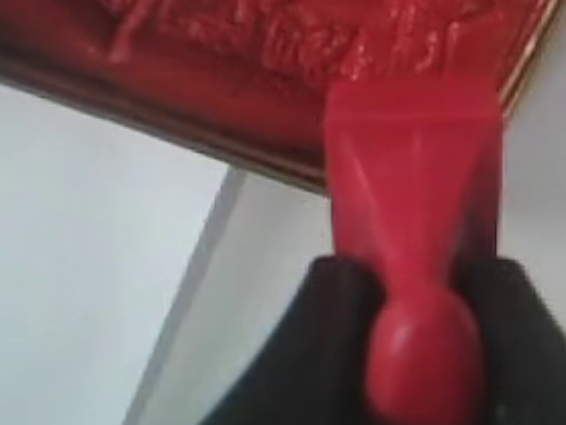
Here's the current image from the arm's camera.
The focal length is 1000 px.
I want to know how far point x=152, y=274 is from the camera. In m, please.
The camera is 0.228 m from point x=152, y=274.
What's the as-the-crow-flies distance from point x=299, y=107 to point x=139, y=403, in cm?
approx 8.5 cm
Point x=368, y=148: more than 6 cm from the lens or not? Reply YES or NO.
YES
